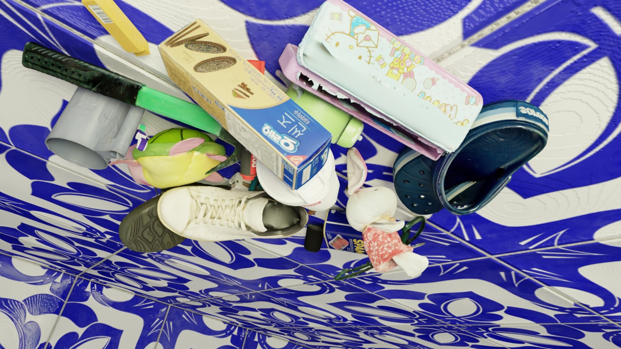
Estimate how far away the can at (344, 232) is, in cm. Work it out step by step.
Opposite edges: (343, 210), (343, 250)
True size across the view ≈ 7.8 cm
Size in the image = 250 - 210 = 40 px
Focal length ≈ 450 px
Depth = focal length · true size / size in the image = 450 · 7.8 / 40 = 87.8 cm
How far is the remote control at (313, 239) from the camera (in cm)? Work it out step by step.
Opposite edges: (316, 224), (312, 252)
True size across the view ≈ 6.2 cm
Size in the image = √((316 - 312)² + (252 - 224)²) = 28 px
Depth = focal length · true size / size in the image = 450 · 6.2 / 28 = 99.6 cm
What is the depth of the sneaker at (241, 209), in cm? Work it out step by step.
Opposite edges: (157, 213), (307, 213)
True size across the view ≈ 23.5 cm
Size in the image = 307 - 157 = 150 px
Depth = focal length · true size / size in the image = 450 · 23.5 / 150 = 70.5 cm
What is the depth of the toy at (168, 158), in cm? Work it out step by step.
Opposite edges: (109, 164), (227, 157)
True size across the view ≈ 18.6 cm
Size in the image = √((227 - 109)² + (164 - 157)²) = 118 px
Depth = focal length · true size / size in the image = 450 · 18.6 / 118 = 70.9 cm
